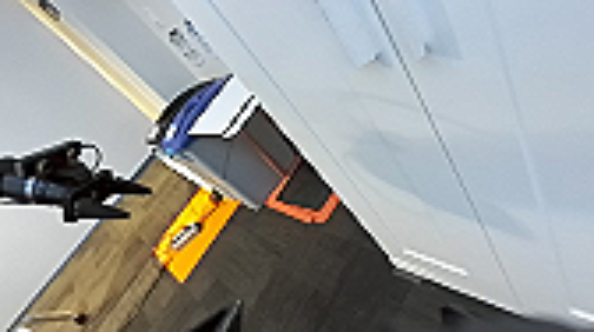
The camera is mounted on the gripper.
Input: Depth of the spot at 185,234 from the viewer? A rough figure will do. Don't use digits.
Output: two hundred seven centimetres
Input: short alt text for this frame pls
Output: Tilted view of a gripper near a bin and cabinets
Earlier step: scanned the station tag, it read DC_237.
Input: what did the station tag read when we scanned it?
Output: The station tag read DC_237.
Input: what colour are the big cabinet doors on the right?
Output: White
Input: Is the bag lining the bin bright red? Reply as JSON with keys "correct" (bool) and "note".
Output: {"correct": false, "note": "The bag lining the bin is blue, not red."}
